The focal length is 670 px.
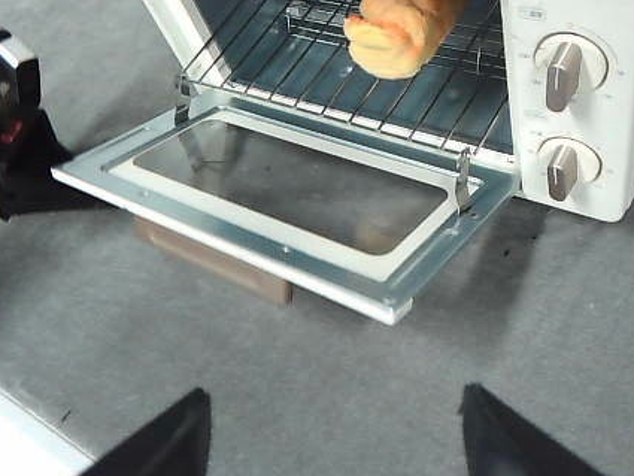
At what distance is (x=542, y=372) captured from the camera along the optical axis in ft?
1.34

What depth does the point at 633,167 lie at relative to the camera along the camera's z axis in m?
0.39

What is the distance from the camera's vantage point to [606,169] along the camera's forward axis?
0.39 meters

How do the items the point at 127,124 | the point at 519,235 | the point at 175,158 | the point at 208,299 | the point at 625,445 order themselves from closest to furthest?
the point at 625,445 → the point at 519,235 → the point at 208,299 → the point at 175,158 → the point at 127,124

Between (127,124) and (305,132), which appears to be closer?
(305,132)

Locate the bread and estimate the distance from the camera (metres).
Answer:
(403, 20), 0.413 metres

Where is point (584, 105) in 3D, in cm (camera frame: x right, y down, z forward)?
(14.0, -7.0, 35.2)

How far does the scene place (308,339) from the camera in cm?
46.8

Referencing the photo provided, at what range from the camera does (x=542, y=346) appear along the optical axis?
1.364 ft

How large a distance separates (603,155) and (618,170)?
0.57 inches

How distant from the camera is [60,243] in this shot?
0.59m

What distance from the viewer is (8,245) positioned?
607mm

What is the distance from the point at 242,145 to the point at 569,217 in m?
0.28

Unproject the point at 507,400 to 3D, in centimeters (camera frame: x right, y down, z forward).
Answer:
(11.5, 9.8, 40.4)

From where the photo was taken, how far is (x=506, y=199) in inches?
17.34

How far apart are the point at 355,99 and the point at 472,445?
486 millimetres

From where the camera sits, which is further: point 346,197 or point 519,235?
point 346,197

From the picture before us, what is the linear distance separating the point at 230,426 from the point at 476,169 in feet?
0.79
